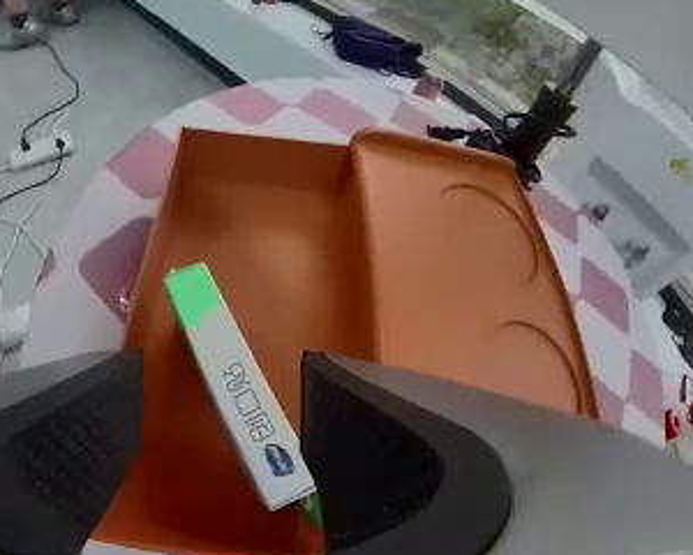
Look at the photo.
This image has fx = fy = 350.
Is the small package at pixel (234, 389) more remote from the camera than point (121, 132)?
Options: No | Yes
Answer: No
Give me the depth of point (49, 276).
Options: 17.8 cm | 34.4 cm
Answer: 17.8 cm
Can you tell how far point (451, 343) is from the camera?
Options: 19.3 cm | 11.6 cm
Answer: 19.3 cm
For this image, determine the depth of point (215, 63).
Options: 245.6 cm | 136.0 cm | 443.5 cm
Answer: 136.0 cm
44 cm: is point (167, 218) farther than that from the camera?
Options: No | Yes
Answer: No
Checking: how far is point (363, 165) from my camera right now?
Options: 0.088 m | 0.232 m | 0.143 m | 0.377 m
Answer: 0.232 m
